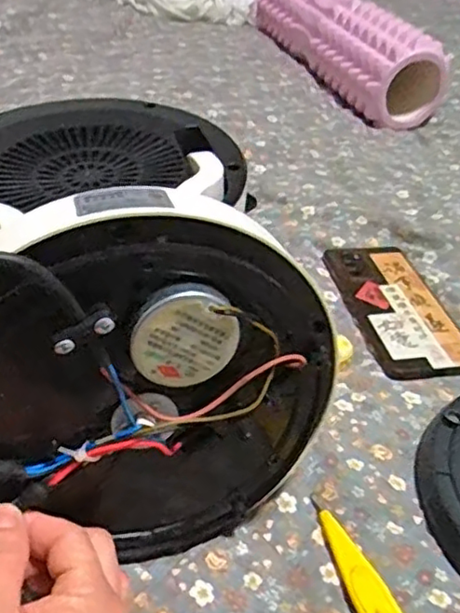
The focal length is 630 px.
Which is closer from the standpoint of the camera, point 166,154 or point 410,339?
point 166,154

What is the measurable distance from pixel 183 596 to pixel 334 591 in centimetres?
8.0

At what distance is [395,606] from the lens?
1.031ft

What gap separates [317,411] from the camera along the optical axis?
0.338 metres

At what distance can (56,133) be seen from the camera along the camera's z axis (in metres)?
0.445

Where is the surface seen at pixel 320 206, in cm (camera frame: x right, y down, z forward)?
(9.1, -10.0, 63.1)

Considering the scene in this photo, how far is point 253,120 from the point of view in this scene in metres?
0.817

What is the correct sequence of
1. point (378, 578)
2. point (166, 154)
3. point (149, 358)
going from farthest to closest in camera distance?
point (166, 154), point (378, 578), point (149, 358)

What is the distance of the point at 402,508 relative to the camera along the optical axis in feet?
1.192

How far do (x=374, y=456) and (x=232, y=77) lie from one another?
0.671 meters

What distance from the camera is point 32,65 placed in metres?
0.852

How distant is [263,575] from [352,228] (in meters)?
0.358

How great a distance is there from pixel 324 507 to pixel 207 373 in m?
0.138

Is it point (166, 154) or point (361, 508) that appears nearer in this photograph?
point (361, 508)

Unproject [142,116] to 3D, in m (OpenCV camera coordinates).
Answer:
(-0.065, -0.139, 0.461)

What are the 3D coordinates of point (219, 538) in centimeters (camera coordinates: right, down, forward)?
(-0.6, 13.2, 35.7)

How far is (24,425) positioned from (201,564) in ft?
0.426

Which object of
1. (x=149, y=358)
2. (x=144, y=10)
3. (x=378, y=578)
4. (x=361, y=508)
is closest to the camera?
(x=149, y=358)

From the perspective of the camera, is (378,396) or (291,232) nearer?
(378,396)

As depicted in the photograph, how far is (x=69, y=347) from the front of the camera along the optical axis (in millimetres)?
257

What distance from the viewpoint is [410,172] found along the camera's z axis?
2.287 ft

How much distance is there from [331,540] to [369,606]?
4.1 centimetres

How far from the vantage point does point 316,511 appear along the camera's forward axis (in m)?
0.369
